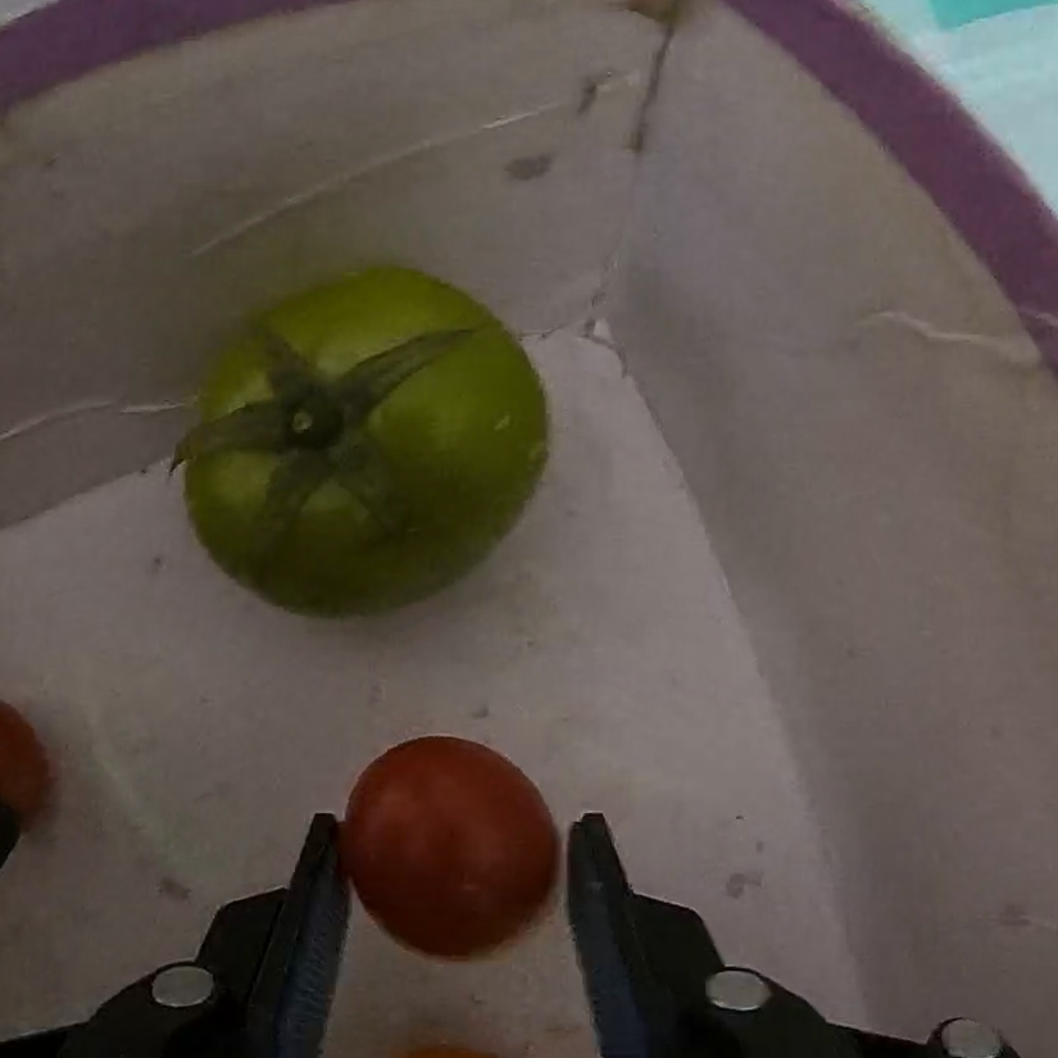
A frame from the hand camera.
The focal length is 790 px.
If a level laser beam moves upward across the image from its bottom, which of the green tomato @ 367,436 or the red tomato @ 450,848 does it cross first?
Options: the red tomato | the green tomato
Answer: the red tomato
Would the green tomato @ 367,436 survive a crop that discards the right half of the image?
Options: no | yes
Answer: yes
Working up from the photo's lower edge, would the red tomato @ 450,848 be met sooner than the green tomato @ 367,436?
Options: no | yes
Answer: yes
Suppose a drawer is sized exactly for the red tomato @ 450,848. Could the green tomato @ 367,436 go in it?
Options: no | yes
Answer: no
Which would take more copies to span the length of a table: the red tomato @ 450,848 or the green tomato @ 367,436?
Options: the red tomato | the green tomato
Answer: the red tomato
